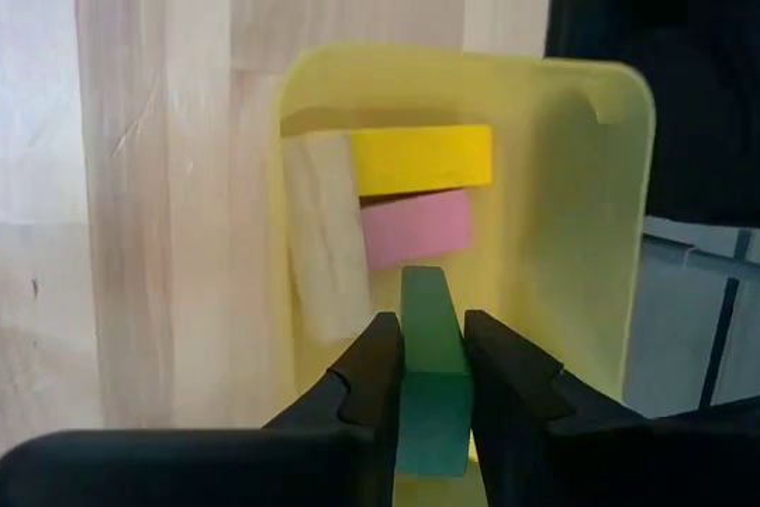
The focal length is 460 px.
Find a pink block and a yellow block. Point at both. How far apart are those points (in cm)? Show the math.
Pink block: pixel (415, 226), depth ≈ 18.0 cm
Yellow block: pixel (411, 159), depth ≈ 17.3 cm
Difference in the image plane ≈ 2.5 cm
Depth difference = 18.0 - 17.3 = 0.7 cm
Total distance = √(difference in the image plane² + depth difference²) = √(2.5² + 0.7²) = 2.6 cm
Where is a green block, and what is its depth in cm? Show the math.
Position in the image: (437, 385)
Edges: (406, 370), (468, 372)
Span in pixels = √((468 - 406)² + (372 - 370)²) = 62 px
Physical span ≈ 1.1 cm
Depth = focal length · physical span / span in pixels = 460 · 1.1 / 62 = 8.2 cm
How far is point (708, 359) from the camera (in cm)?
178.6
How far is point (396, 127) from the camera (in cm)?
18.2
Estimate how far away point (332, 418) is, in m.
0.060
